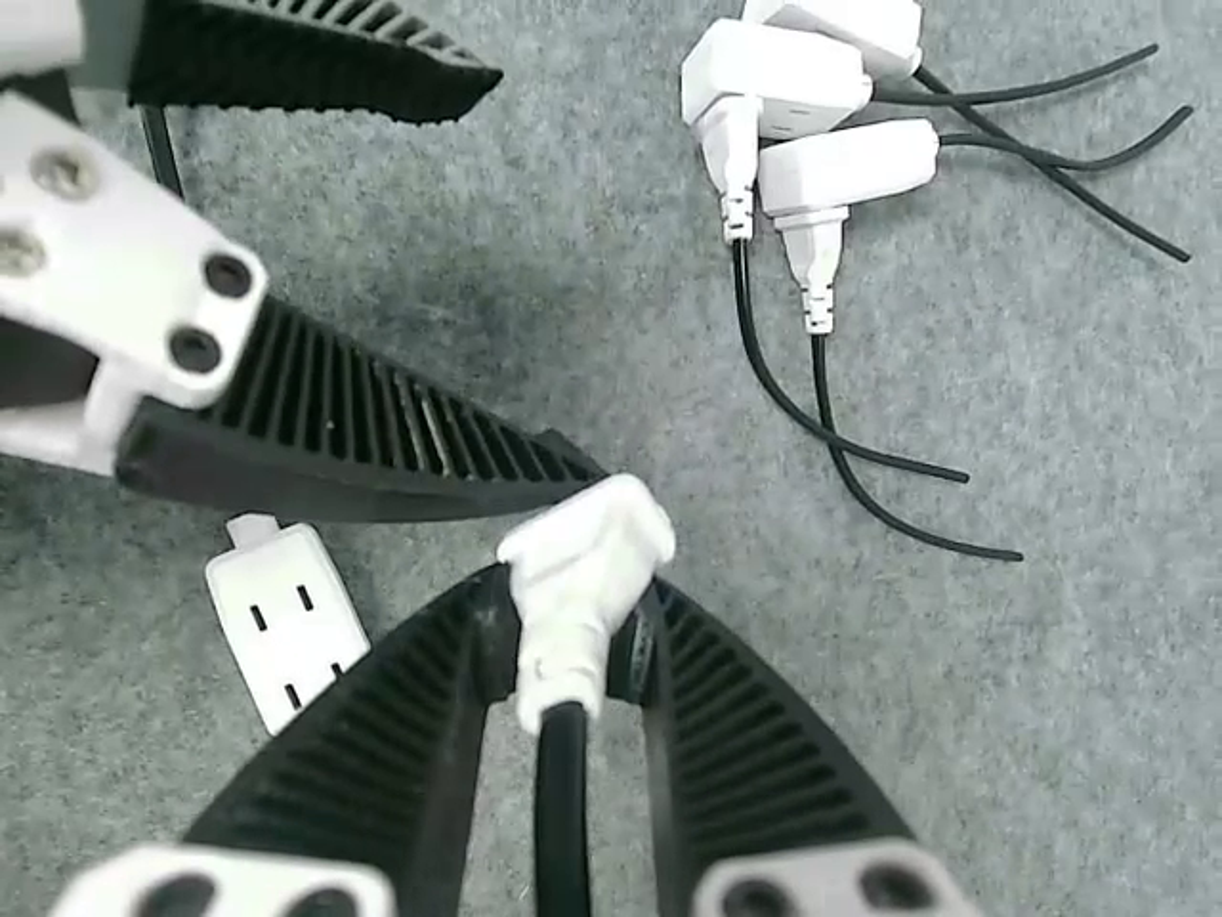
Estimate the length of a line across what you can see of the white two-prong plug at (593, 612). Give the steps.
True size ≈ 2.8 cm
Opposite edges: (579, 494), (604, 695)
Size in pixels = √((604 - 579)² + (695 - 494)²) = 203 px
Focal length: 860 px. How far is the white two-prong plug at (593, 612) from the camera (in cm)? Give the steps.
Distance from the camera = focal length · true size / size in pixels = 860 · 2.8 / 203 = 11.9 cm
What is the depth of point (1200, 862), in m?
0.349
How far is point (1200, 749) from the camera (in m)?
0.348
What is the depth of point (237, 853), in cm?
7.5
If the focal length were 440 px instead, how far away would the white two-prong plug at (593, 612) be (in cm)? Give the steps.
Distance from the camera = focal length · true size / size in pixels = 440 · 2.8 / 203 = 6.1 cm
